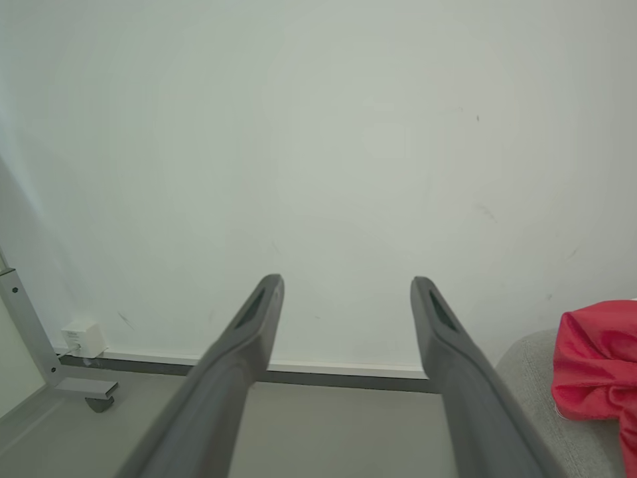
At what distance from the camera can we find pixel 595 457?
0.222m

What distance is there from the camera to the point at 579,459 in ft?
0.751

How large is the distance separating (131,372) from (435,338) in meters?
1.098

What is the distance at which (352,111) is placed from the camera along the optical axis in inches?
22.93

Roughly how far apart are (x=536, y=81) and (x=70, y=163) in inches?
37.13

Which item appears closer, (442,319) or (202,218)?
(442,319)

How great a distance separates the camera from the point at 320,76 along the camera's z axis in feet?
1.903

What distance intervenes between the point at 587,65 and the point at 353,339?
2.132 ft

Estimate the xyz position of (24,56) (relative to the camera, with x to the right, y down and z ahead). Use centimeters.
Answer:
(-60.8, -37.9, 72.8)

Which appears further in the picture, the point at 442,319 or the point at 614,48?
the point at 614,48

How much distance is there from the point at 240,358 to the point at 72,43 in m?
0.867

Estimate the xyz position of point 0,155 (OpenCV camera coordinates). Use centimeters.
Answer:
(-76.1, -20.0, 83.6)

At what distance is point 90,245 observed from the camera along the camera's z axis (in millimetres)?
848

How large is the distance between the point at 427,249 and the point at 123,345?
2.845ft

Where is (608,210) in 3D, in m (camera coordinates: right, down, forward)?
(0.494, -0.052, 0.506)

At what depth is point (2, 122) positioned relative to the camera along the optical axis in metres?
0.803

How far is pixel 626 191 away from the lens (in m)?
0.489

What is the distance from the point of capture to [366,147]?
1.945ft

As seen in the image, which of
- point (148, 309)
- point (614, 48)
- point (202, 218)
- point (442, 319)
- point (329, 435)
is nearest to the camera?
point (442, 319)

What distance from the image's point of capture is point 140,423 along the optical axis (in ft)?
2.466

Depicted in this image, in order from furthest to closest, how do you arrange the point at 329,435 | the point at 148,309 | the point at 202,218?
the point at 148,309, the point at 202,218, the point at 329,435

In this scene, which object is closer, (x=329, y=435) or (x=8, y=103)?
(x=329, y=435)

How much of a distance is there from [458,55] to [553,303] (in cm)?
47.9
